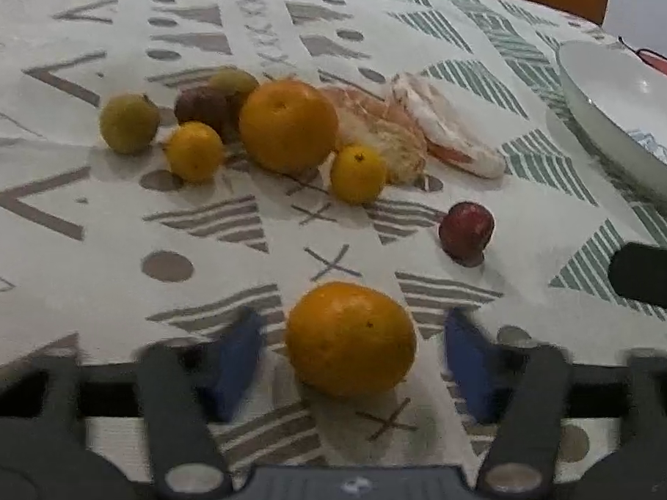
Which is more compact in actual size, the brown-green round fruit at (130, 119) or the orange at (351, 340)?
the brown-green round fruit
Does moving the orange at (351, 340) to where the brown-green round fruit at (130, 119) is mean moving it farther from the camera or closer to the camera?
farther
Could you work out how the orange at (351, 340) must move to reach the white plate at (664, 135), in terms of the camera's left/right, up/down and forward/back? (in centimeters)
25.9 centimetres to the right, then 8.7 centimetres up, then 25.7 centimetres forward
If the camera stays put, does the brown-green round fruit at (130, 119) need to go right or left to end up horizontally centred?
right
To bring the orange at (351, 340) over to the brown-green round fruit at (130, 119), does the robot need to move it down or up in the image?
up
